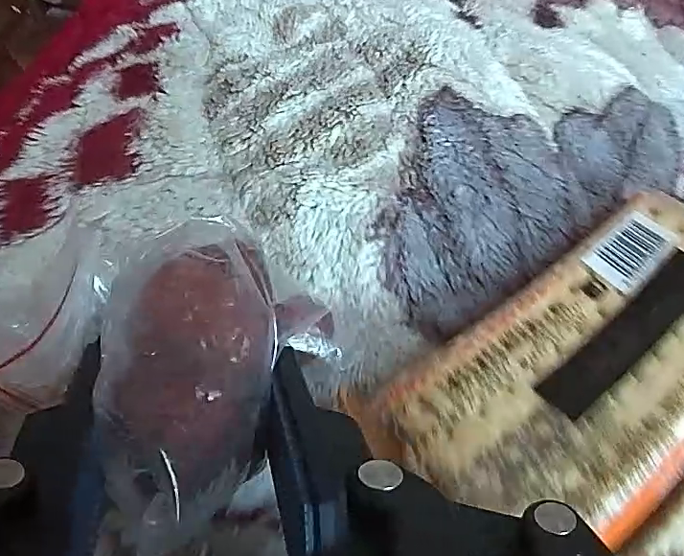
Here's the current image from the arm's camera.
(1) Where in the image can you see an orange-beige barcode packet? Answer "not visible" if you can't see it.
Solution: 635,348
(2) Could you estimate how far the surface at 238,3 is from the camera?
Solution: 0.208 m
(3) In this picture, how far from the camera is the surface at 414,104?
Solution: 0.180 m
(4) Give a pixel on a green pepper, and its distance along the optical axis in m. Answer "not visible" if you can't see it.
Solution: not visible
